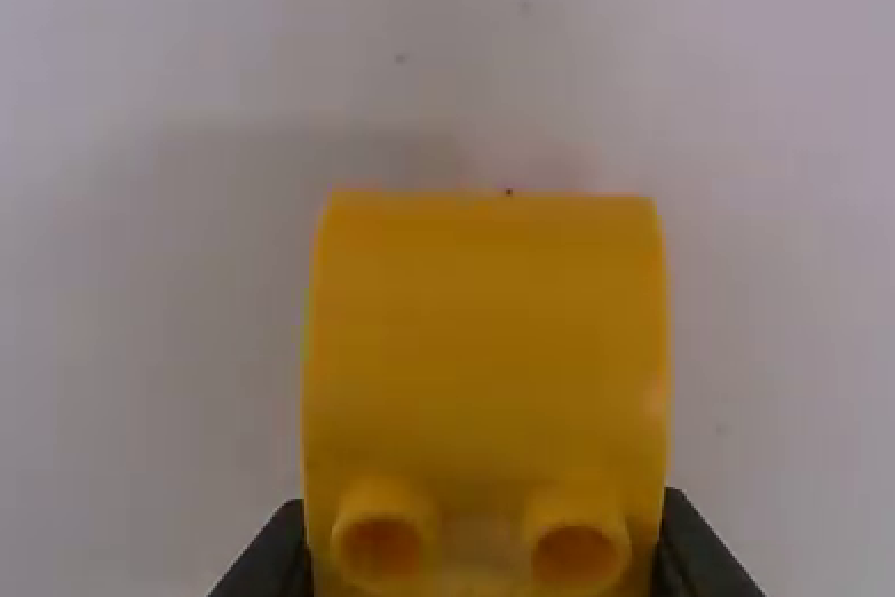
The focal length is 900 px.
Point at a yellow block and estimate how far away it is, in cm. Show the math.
Position in the image: (486, 330)
Endpoints: (303, 458), (667, 467)
Size in pixels = sqrt((667 - 303)^2 + (467 - 458)^2) = 364 px
Real size: about 3.2 cm
Distance = focal length * real size / size in pixels = 900 * 3.2 / 364 = 7.9 cm
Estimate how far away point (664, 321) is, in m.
0.081
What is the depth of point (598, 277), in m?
0.082
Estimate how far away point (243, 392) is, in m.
0.116
